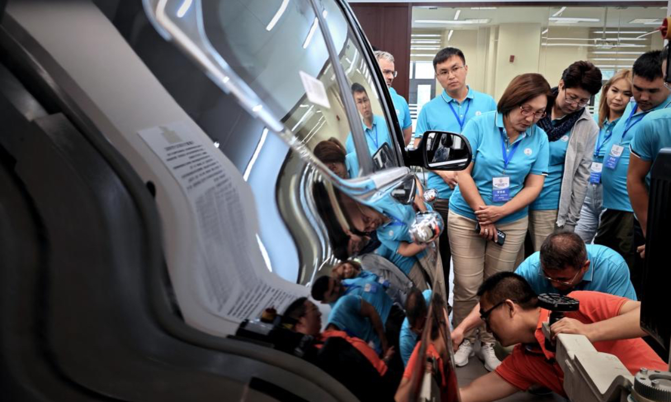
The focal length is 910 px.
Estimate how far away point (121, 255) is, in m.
1.866
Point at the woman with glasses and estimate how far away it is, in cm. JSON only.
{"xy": [495, 196], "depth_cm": 431.0}
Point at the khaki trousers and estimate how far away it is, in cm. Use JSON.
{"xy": [480, 262], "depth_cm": 439.1}
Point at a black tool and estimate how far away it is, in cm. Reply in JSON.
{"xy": [556, 310], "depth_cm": 298.7}
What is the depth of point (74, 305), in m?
1.841
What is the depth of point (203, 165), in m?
1.924
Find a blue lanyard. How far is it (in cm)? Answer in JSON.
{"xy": [503, 149], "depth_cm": 430.8}
